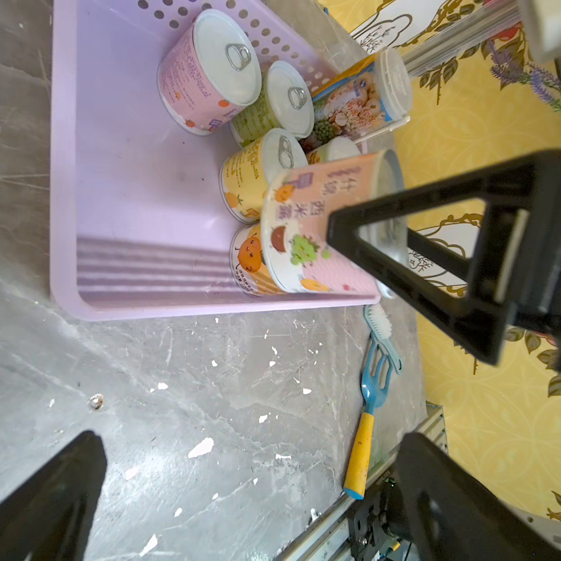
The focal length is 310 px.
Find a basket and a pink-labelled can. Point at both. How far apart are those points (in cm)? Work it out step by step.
Basket: at (143, 225), depth ~ 26.5 cm
Pink-labelled can: at (208, 73), depth ~ 25.8 cm
Offset across the image ~ 12.9 cm
Depth offset = 26.5 - 25.8 = 0.7 cm
Distance = sqrt(offset across the image**2 + depth offset**2) = sqrt(12.9**2 + 0.7**2) = 12.9 cm
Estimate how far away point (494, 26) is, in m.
0.624
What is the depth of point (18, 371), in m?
0.197
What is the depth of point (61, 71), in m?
0.157
